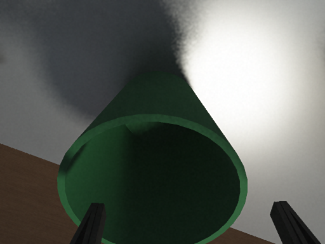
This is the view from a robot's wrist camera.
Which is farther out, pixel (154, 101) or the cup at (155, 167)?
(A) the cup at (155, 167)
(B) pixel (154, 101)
A
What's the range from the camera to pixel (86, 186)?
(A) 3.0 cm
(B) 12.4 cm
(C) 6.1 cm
B
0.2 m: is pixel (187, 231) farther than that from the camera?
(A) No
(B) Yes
A
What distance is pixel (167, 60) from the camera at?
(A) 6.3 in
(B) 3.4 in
A
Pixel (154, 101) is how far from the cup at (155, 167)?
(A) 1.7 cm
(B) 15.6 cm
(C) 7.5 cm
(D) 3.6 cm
C
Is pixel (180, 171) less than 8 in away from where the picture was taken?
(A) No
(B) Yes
B
